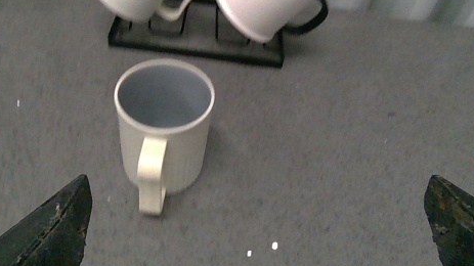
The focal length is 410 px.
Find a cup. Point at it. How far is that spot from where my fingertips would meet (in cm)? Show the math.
Where the fingertips would meet: pixel (247, 185), depth ~ 10.0 cm
Cup: pixel (164, 96), depth ~ 38.9 cm
Forward = object depth - fingertip depth = 38.9 - 10.0 = 28.9 cm
Right of the fingertips ~ -5.7 cm
Down from the fingertips ~ -2.0 cm
Total distance = sqrt(forward**2 + right**2 + down**2) = sqrt(28.9**2 + (-5.7)**2 + (-2.0)**2) = 29.5 cm
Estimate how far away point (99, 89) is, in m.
0.460
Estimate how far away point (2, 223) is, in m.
0.335
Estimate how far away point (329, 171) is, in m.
0.415
